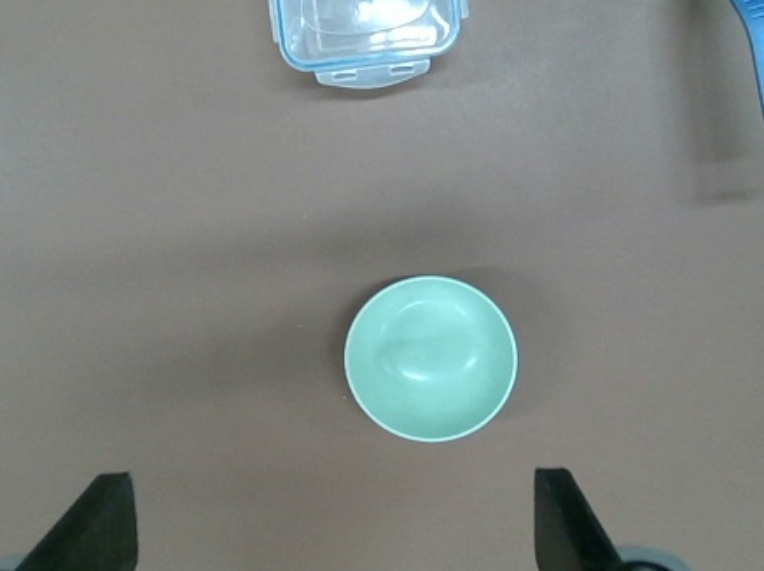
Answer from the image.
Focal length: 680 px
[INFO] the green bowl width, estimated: 0.137m
